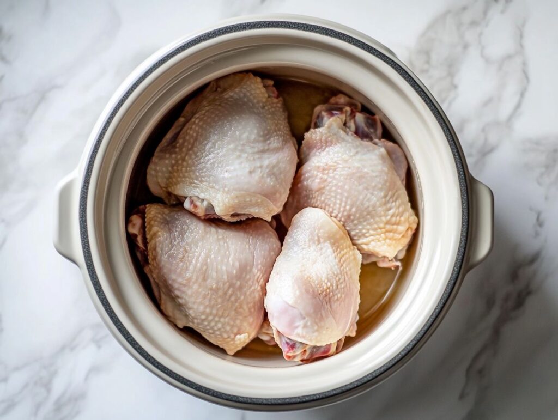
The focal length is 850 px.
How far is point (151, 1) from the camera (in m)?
0.704
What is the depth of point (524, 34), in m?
0.713
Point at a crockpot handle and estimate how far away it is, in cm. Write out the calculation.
Location: (68, 218)
Edge pixels: (68, 174), (72, 262)
Apparent size = √((72 − 68)² + (262 − 174)²) = 88 px
Actual size ≈ 6.1 cm
Distance = focal length × actual size / apparent size = 850 × 6.1 / 88 = 58.9 cm
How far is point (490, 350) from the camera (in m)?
0.723
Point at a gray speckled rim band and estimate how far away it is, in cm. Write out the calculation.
Location: (319, 31)
Edge pixels: (121, 333), (428, 96)
Apparent size = √((428 − 121)² + (333 − 96)²) = 388 px
Actual size ≈ 26.7 cm
Distance = focal length × actual size / apparent size = 850 × 26.7 / 388 = 58.5 cm
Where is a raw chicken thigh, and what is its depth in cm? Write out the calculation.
Location: (354, 180)
Edge pixels: (317, 107), (396, 265)
Apparent size = √((396 − 317)² + (265 − 107)²) = 177 px
Actual size ≈ 13.6 cm
Distance = focal length × actual size / apparent size = 850 × 13.6 / 177 = 65.3 cm
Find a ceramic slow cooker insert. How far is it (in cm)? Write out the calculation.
Location: (292, 59)
Edge pixels: (58, 226), (490, 193)
Apparent size = √((490 − 58)² + (226 − 193)²) = 433 px
Actual size ≈ 30.3 cm
Distance = focal length × actual size / apparent size = 850 × 30.3 / 433 = 59.5 cm
